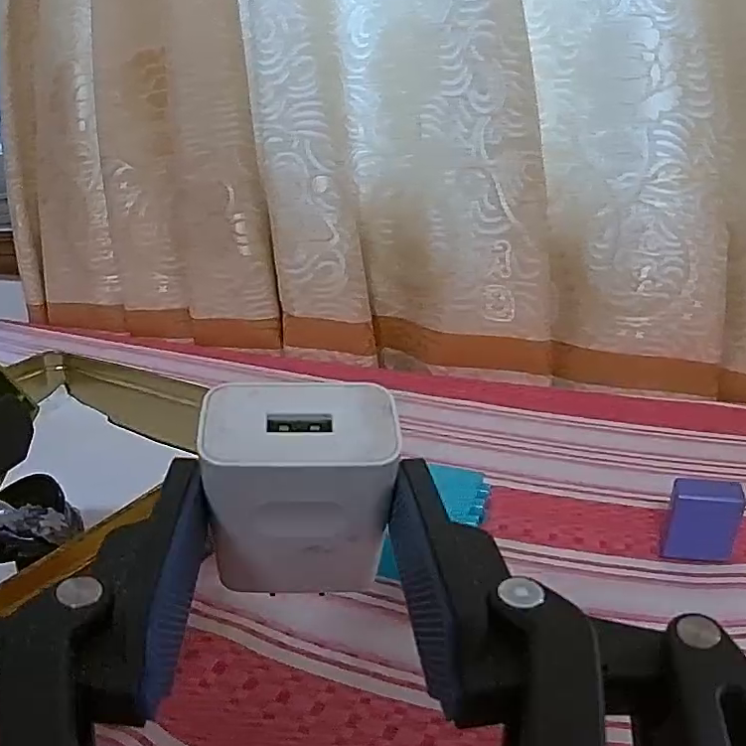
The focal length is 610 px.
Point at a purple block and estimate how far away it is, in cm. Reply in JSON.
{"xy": [703, 510], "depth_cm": 23.7}
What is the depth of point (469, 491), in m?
0.283
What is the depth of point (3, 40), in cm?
59.3
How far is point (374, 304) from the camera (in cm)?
54.7
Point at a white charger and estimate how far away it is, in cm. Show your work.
Pixel: (295, 460)
Endpoints: (204, 487), (392, 487)
Apparent size = 392 - 204 = 188 px
Real size ≈ 3.4 cm
Distance = focal length · real size / apparent size = 610 · 3.4 / 188 = 11.0 cm
